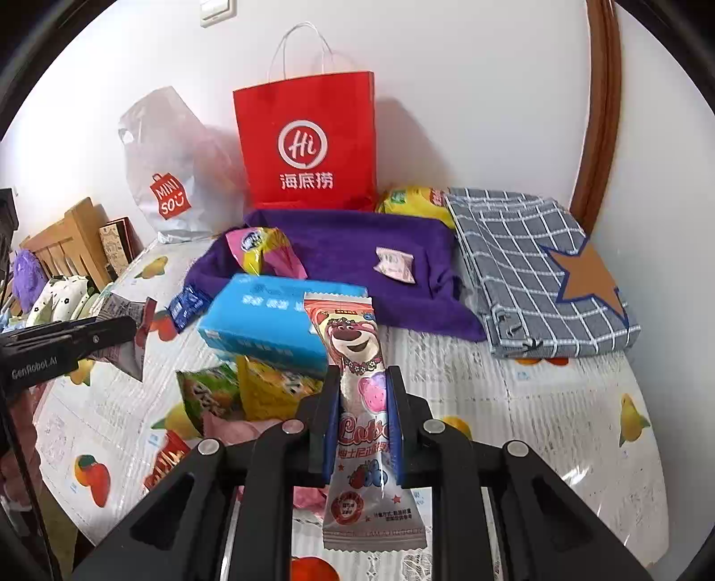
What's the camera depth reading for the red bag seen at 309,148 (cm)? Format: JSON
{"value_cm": 38.3}
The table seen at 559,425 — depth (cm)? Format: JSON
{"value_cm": 20.3}
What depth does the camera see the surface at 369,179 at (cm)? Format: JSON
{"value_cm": 41.0}
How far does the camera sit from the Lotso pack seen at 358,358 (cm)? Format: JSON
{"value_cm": 11.8}
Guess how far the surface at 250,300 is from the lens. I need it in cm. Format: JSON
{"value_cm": 25.3}
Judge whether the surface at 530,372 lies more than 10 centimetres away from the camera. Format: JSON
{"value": true}
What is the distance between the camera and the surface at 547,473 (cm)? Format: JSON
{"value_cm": 5.2}
